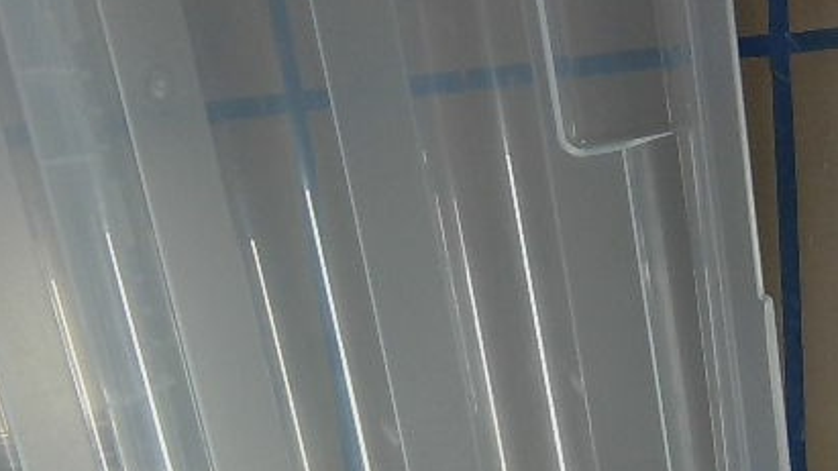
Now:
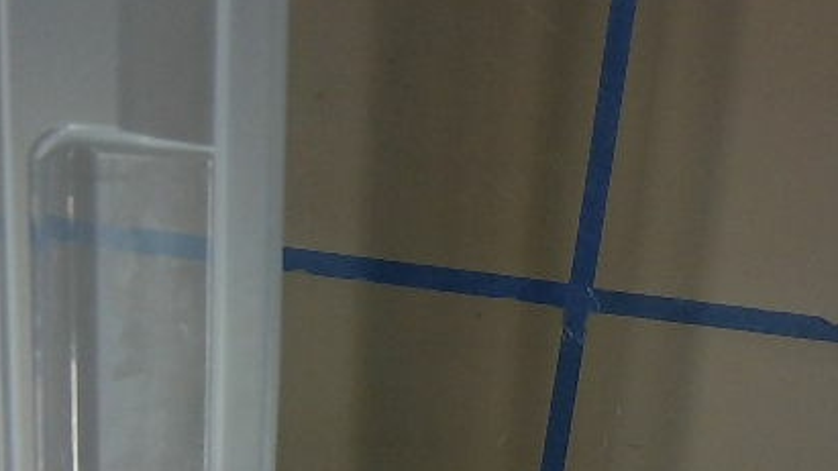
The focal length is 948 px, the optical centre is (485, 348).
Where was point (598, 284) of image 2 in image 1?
[792, 28]
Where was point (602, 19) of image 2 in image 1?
out of view
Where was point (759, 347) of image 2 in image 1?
out of view
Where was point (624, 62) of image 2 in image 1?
out of view
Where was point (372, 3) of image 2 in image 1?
out of view
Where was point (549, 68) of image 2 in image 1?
out of view
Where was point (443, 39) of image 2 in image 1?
out of view
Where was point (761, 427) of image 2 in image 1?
out of view
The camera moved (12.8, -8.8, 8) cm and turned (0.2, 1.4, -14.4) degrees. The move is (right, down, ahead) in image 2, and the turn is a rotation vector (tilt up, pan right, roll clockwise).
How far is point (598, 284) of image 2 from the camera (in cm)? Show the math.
In image 1: (792, 28)
Lens distortion: small
With the camera's turn undone = (792, 28) rotated by (-0.2, -1.4, 14.4) degrees = (835, 117)
Disparity in x = 835 - 598 = 237 px
Pixels from centre = 835 - 485 = 350 px
Depth = (focal length × move right - pixels from centre × move ahead) / disparity = (948 × 12.8 - 350 × 8) / 237 = (12134.4 - 2800) / 237 = 9334.4 / 237 = 39.4 cm
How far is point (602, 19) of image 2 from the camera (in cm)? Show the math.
In image 1: out of view, so can't triangulate
Depth by eye ≈ 36.9 cm
